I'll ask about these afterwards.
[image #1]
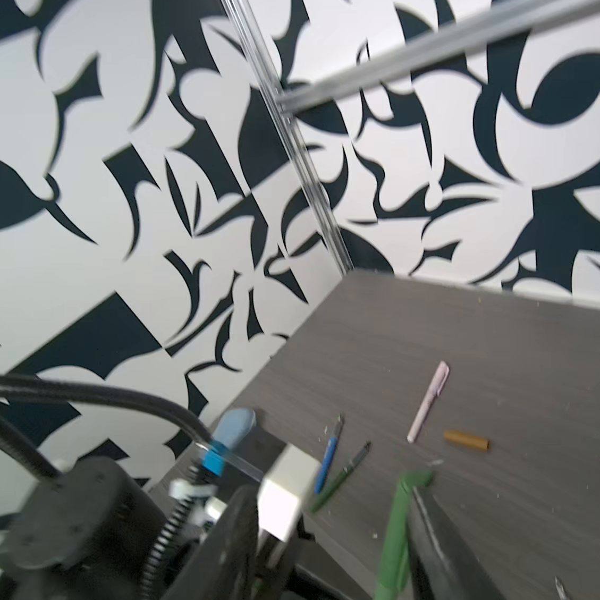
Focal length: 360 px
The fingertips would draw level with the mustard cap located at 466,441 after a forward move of 0.284 meters.
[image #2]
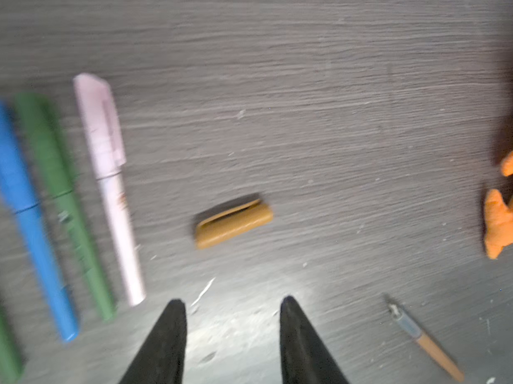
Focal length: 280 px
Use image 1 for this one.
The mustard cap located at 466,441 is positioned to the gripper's right.
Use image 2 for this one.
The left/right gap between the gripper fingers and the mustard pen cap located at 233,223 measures 0.005 meters to the right.
